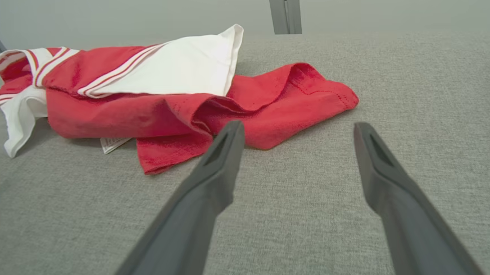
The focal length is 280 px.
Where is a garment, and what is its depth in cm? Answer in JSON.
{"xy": [127, 102], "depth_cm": 21.5}
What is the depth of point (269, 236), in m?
0.172
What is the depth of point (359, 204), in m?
0.181
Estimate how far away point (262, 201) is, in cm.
19.0
